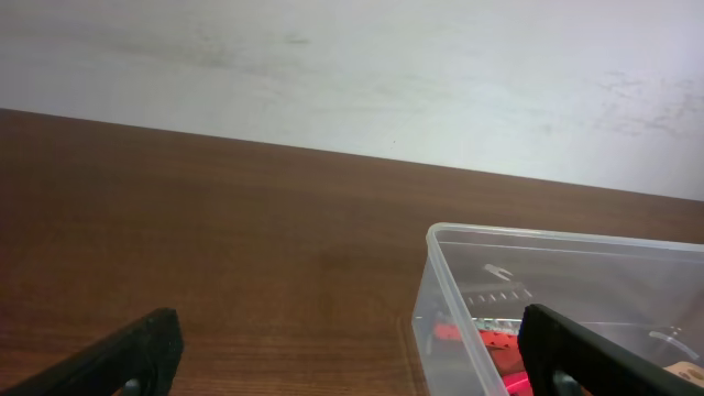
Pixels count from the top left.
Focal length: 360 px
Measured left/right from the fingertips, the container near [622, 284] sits 25.7cm to the right.
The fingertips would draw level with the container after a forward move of 19.7cm.
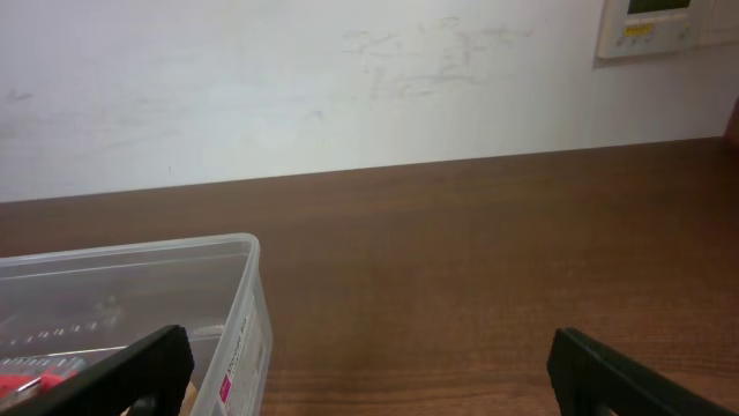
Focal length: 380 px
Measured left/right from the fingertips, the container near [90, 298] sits 23.0cm to the left.
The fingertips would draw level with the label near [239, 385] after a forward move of 8.3cm.
